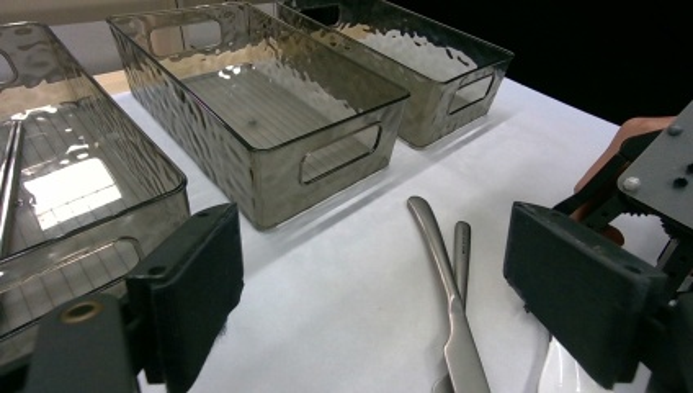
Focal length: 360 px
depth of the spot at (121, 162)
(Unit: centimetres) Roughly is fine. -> 30
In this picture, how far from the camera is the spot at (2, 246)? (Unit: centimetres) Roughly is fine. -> 22
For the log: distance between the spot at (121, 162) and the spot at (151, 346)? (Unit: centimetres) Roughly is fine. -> 28
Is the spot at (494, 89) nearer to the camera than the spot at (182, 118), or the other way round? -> spot at (182, 118)
